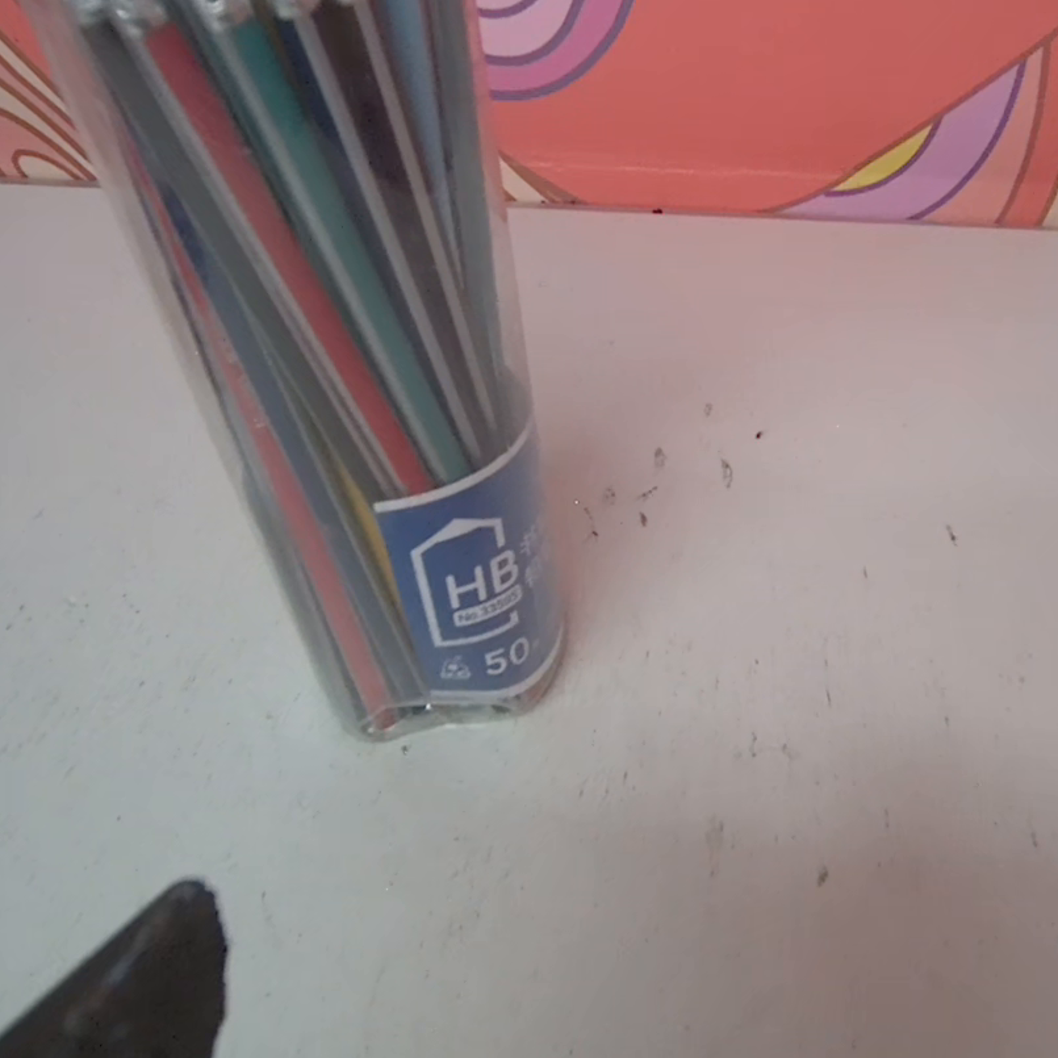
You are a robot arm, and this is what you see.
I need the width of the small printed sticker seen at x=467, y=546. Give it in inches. 1.4 in
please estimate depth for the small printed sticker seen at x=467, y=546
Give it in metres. 0.195 m
